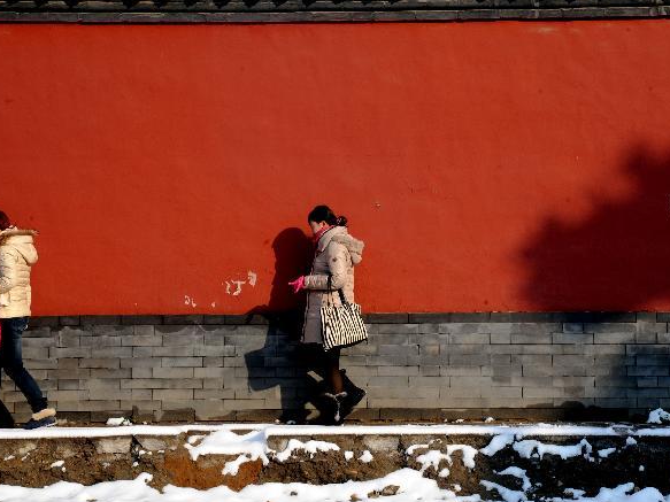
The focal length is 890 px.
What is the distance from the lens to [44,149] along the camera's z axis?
663 cm

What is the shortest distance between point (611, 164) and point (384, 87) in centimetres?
175

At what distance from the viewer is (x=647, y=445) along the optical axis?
5531 mm

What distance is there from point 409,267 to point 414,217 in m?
0.36

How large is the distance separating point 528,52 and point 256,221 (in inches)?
92.0

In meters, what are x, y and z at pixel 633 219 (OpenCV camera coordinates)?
(2.16, -0.22, 6.32)

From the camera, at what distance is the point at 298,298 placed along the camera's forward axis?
6.58m

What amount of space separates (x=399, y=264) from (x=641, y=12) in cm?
254

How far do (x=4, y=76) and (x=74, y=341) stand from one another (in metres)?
2.00

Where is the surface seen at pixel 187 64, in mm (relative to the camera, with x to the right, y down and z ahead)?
(-1076, -1367, 6571)

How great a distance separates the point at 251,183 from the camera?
6.56m

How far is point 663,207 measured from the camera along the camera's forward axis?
6.29 meters

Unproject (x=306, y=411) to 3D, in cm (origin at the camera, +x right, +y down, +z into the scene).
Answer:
(-21, 118, 660)

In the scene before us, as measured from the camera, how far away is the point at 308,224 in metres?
6.55

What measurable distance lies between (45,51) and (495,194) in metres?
3.45

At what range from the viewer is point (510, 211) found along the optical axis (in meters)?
6.41

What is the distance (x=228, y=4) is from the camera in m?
6.52

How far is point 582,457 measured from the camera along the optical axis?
18.2ft
